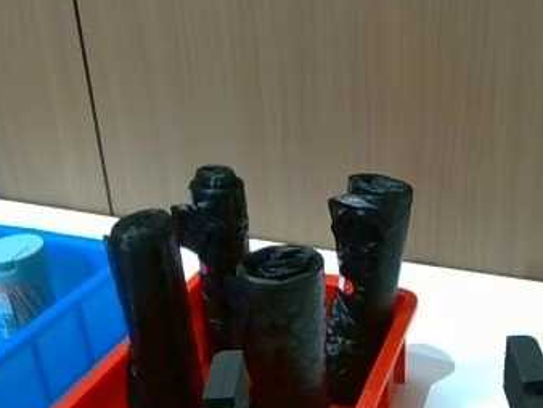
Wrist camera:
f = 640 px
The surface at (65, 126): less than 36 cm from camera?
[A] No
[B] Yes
[A]
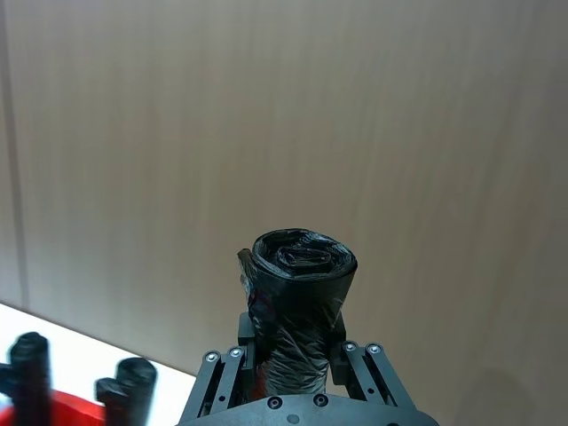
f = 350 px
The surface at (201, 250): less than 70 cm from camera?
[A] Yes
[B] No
[A]
